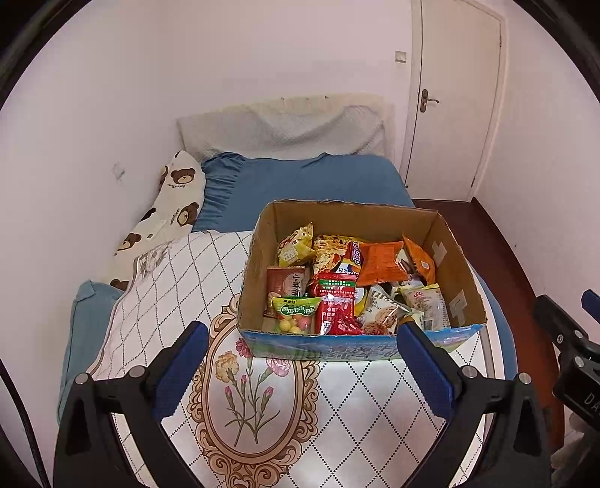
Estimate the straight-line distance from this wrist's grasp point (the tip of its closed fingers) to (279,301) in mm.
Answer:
223

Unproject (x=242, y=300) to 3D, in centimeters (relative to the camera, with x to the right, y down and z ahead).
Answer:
(-7.2, 5.6, 27.2)

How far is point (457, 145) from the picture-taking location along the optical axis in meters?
1.438

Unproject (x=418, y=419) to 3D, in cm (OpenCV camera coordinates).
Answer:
(17.1, 24.3, 24.2)

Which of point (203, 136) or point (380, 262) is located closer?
point (380, 262)

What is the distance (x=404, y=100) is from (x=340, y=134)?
1.808 ft

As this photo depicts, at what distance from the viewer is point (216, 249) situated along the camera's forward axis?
0.466 meters

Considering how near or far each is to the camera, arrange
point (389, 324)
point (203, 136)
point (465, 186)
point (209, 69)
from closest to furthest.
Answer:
point (389, 324), point (209, 69), point (203, 136), point (465, 186)

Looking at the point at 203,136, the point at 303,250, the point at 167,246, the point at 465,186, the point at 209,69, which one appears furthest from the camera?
the point at 465,186

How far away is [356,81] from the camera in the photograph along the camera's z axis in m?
1.179

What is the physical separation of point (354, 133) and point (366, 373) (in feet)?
4.874

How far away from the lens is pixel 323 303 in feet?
1.141

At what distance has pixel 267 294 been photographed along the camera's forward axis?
14.72 inches

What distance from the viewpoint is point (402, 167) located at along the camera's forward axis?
1.672 metres

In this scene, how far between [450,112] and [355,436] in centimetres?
197.4

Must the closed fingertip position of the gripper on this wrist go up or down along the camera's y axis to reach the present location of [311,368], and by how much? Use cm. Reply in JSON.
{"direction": "down", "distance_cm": 13.7}

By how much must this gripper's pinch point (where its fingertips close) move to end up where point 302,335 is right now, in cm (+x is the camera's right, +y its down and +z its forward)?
(0.1, 5.2, 10.6)

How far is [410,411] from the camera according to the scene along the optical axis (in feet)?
0.830

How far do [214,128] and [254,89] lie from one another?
386 millimetres

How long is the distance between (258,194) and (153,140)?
0.785 m

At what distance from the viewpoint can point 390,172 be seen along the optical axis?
4.323ft

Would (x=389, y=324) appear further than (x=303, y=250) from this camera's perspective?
No

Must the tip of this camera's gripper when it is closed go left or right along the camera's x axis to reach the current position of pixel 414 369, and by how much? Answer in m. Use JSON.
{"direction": "right", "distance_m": 0.050}

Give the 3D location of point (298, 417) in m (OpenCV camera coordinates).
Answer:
(-0.005, 0.236, 0.273)

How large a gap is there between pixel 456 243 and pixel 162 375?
1.385ft

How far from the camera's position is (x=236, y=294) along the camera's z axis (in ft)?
1.298

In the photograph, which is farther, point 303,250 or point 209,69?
point 209,69
